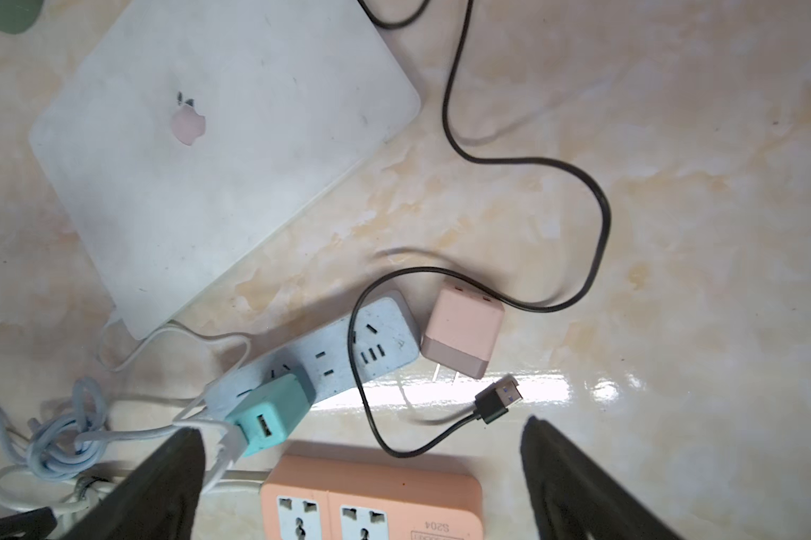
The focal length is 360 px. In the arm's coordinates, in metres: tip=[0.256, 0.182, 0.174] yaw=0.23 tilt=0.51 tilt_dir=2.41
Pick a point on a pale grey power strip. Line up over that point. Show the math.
Pale grey power strip: pixel (314, 356)
Where the gripper would land: (434, 320)
Gap right in the picture: about -0.084 m
Gap up in the picture: about -0.030 m
Picture right, in the arm's axes = (cos(yaw), sin(yaw)) = (cos(0.23), sin(0.23)) = (0.974, 0.228)
Picture up, in the arm's axes = (-sin(yaw), cos(yaw)) = (-0.228, 0.974)
Move = gap right * picture right + gap up * picture up = -0.084 * (0.974, 0.228) + (-0.030) * (-0.228, 0.974) = (-0.075, -0.048) m
Target = tip + move = (0.256, 0.182) + (-0.075, -0.048) = (0.181, 0.134) m
Distance to move = sqrt((-0.075)^2 + (-0.048)^2) = 0.089 m
Lined up to begin with (within 0.02 m)? 0.089 >= 0.02, so no
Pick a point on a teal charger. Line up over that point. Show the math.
Teal charger: pixel (272, 409)
Where the gripper would land: (434, 320)
Gap right in the picture: about -0.090 m
Gap up in the picture: about -0.046 m
Picture right, in the arm's axes = (cos(yaw), sin(yaw)) = (cos(0.23), sin(0.23)) = (0.974, 0.228)
Picture up, in the arm's axes = (-sin(yaw), cos(yaw)) = (-0.228, 0.974)
Move = gap right * picture right + gap up * picture up = -0.090 * (0.974, 0.228) + (-0.046) * (-0.228, 0.974) = (-0.077, -0.065) m
Target = tip + move = (0.256, 0.182) + (-0.077, -0.065) = (0.179, 0.117) m
Distance to move = sqrt((-0.077)^2 + (-0.065)^2) = 0.101 m
Lined up to begin with (within 0.02 m)? 0.101 >= 0.02, so no
